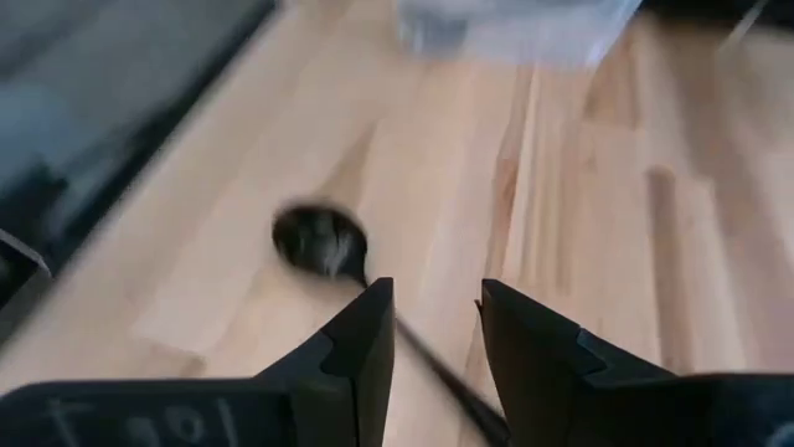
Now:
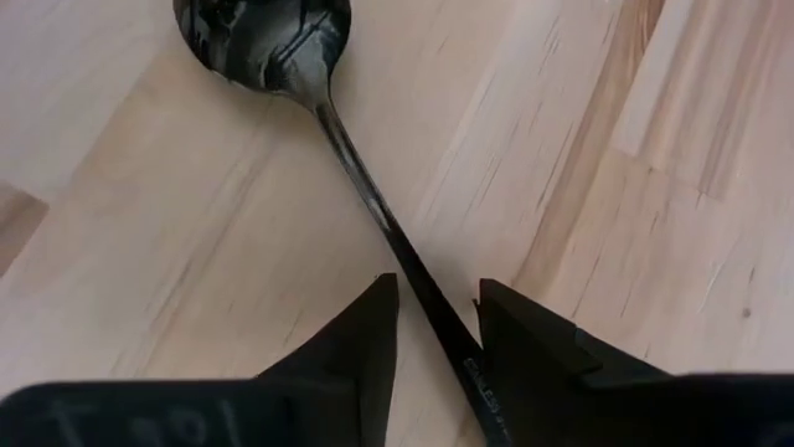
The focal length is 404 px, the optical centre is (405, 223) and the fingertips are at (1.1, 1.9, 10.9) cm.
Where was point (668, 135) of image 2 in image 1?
[532, 271]
